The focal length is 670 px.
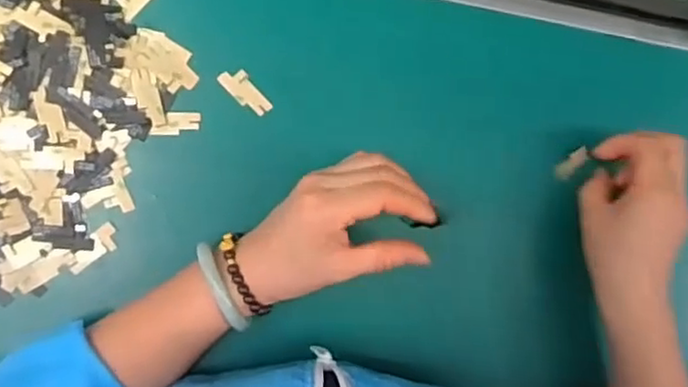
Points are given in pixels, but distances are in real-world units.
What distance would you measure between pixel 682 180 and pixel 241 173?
30.1 cm

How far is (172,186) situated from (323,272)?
13.7 cm

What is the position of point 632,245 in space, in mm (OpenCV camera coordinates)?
(194, 35, 450)

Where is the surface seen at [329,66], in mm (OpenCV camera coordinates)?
(-10, -92, 486)

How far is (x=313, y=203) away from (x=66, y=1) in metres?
0.23

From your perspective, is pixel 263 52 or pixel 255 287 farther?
pixel 263 52

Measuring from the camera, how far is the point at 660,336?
1.466 ft

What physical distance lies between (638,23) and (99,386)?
0.46 meters

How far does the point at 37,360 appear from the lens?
402mm

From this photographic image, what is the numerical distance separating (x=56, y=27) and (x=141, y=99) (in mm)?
72

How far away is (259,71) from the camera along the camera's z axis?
0.47m

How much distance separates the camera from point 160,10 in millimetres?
463

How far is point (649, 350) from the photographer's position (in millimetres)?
445

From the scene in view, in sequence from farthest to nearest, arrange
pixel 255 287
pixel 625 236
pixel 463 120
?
1. pixel 463 120
2. pixel 625 236
3. pixel 255 287

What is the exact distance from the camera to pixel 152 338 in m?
0.41

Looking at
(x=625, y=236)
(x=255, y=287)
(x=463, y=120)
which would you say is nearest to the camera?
(x=255, y=287)

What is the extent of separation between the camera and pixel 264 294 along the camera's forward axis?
410mm

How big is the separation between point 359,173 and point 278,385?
129 millimetres

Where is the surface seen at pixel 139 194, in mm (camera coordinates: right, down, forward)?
(-141, 1, 462)

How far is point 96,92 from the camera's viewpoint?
45.0cm

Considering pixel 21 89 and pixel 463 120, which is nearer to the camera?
pixel 21 89

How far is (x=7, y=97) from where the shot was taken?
44.0 cm
